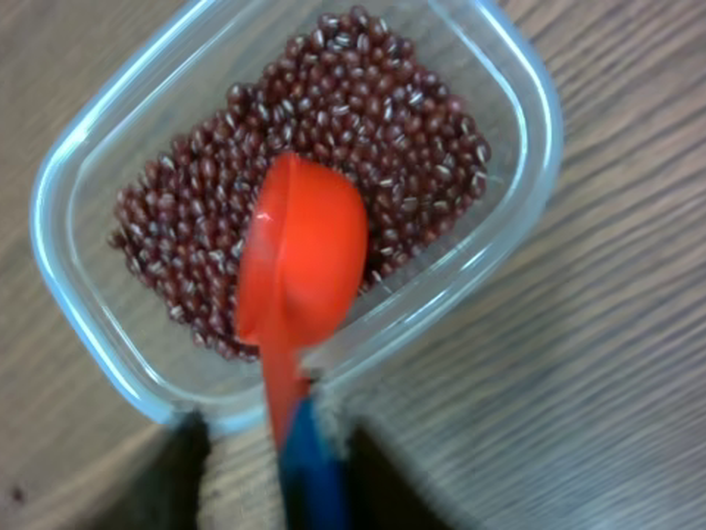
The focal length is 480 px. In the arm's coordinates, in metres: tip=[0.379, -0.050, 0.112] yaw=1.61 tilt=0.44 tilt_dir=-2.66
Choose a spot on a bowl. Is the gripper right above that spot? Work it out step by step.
Bowl: at (222, 37)
Spot straight below the gripper: (339, 333)
Gap right in the picture ≈ -0.033 m
Gap up in the picture ≈ 0.106 m
Picture right, in the arm's axes = (cos(yaw), sin(yaw)) = (cos(1.61), sin(1.61)) = (-0.039, 0.999)
Picture up, in the arm's axes = (-sin(yaw), cos(yaw)) = (-0.999, -0.039)
Move = gap right × picture right + gap up × picture up = -0.033 × (-0.039, 0.999) + 0.106 × (-0.999, -0.039) = (-0.105, -0.037) m
Goal = tip + move = (0.379, -0.050) + (-0.105, -0.037) = (0.274, -0.087) m
Length of the move = √((-0.105)² + (-0.037)²) = 0.111 m
Lined up (within 0.02 m)? 0.111 ≥ 0.02, so no
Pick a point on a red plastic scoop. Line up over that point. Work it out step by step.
Red plastic scoop: at (305, 280)
Spot straight below the gripper: (339, 333)
Gap right in the picture ≈ -0.001 m
Gap up in the picture ≈ 0.029 m
Picture right, in the arm's axes = (cos(yaw), sin(yaw)) = (cos(1.61), sin(1.61)) = (-0.039, 0.999)
Picture up, in the arm's axes = (-sin(yaw), cos(yaw)) = (-0.999, -0.039)
Move = gap right × picture right + gap up × picture up = -0.001 × (-0.039, 0.999) + 0.029 × (-0.999, -0.039) = (-0.029, -0.002) m
Goal = tip + move = (0.379, -0.050) + (-0.029, -0.002) = (0.350, -0.052) m
Length of the move = √((-0.029)² + (-0.002)²) = 0.029 m
Lined up before the move (within 0.02 m)? 0.029 ≥ 0.02, so no
